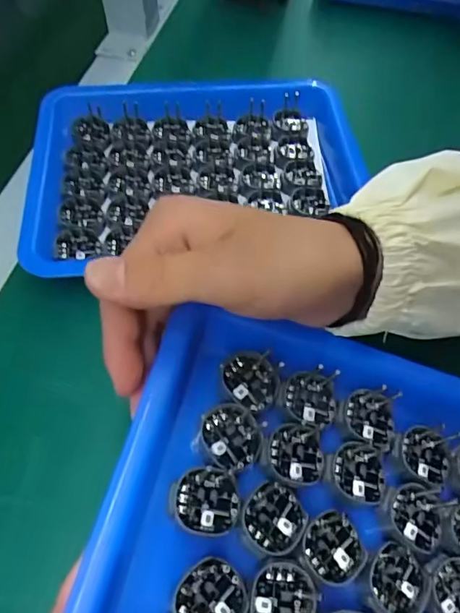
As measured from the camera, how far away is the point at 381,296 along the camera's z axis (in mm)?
201

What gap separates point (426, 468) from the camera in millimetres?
222

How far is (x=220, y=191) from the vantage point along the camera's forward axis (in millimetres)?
324

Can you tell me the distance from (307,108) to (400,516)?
294mm

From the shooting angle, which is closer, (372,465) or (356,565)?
(356,565)

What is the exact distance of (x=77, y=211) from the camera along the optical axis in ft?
1.02

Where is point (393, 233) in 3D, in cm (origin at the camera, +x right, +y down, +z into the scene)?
(6.6, -3.0, 19.7)

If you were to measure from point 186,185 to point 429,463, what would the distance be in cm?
22.2

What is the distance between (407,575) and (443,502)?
0.04 m

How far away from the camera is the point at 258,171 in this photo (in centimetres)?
33.7

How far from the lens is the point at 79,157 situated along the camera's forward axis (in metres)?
0.34

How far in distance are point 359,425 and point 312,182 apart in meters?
0.18

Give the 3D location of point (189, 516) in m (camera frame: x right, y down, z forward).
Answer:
(-0.016, 0.082, 0.190)

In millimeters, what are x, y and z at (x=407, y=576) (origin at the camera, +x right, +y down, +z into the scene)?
(72, 110, 198)

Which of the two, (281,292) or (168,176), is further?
(168,176)

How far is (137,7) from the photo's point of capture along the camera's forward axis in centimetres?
41.8

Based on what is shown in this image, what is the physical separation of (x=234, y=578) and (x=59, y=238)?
213 millimetres

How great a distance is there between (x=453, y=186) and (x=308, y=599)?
0.604 ft

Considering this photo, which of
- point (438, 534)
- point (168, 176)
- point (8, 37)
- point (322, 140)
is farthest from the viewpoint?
point (8, 37)

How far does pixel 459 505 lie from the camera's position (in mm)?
218

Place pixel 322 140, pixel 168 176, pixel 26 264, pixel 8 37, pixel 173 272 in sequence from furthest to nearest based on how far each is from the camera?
pixel 8 37
pixel 322 140
pixel 168 176
pixel 26 264
pixel 173 272

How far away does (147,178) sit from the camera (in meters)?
0.33

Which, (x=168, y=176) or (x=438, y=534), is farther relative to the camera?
(x=168, y=176)
